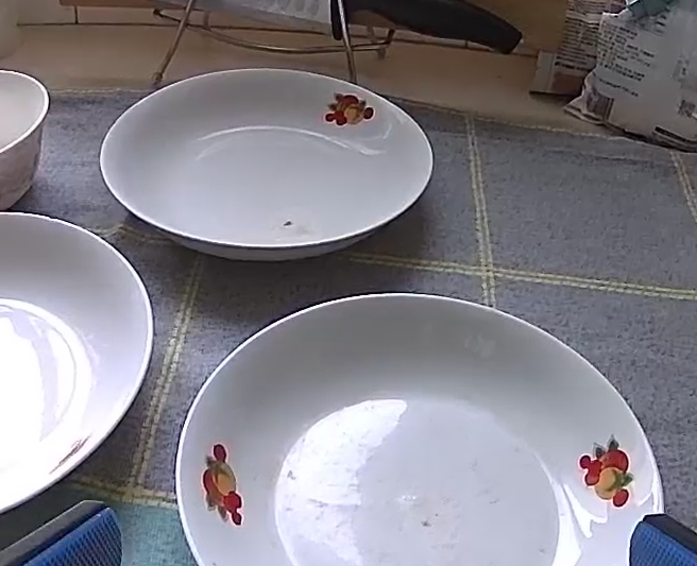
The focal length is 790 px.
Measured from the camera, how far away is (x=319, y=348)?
0.335m

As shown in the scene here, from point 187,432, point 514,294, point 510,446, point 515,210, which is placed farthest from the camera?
point 515,210

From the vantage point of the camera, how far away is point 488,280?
1.350 ft

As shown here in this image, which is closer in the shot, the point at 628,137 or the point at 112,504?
the point at 112,504

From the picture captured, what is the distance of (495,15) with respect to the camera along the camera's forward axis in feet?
1.642

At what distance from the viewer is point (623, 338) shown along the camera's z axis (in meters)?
0.388

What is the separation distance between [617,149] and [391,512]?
337 mm

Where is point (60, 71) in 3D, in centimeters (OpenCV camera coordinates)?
(-21.8, -16.2, 55.7)

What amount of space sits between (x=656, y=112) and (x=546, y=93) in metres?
0.093

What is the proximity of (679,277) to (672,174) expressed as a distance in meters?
0.109

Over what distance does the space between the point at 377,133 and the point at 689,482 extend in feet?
0.891

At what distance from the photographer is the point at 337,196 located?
445 mm

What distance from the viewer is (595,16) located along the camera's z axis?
548 mm

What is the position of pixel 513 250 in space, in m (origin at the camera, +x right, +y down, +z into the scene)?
(0.092, -0.019, 0.435)

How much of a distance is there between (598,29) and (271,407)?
394 millimetres

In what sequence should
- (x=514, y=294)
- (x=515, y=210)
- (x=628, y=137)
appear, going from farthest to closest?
(x=628, y=137) → (x=515, y=210) → (x=514, y=294)

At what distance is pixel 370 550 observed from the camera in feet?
0.931

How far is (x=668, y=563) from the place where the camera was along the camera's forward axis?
0.110 metres

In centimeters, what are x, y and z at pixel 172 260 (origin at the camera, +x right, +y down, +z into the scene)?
(-9.2, -1.2, 40.5)

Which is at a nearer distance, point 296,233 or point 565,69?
point 296,233

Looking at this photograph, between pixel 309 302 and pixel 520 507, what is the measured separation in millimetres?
147

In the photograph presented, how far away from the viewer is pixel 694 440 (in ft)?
1.116

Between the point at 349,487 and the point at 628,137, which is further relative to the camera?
the point at 628,137
